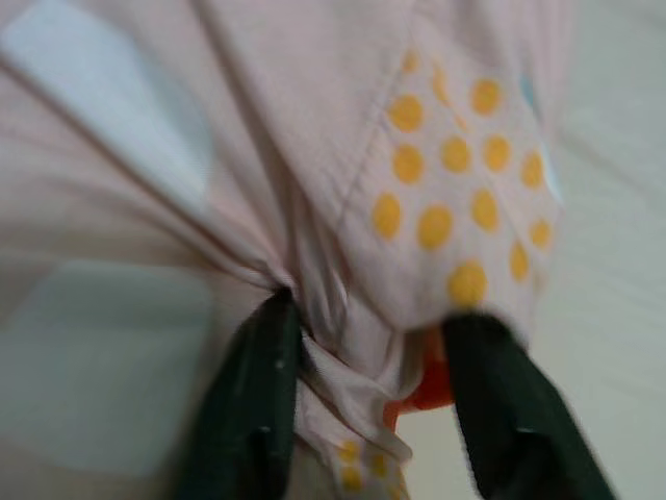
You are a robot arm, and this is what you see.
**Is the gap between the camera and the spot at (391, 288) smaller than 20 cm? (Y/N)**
Y

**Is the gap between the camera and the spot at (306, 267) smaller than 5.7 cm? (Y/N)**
N

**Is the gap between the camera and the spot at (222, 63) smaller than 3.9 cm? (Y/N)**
N

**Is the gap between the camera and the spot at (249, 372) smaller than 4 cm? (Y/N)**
N

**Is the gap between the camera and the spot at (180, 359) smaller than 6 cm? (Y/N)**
N

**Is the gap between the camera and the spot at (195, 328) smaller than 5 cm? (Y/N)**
N

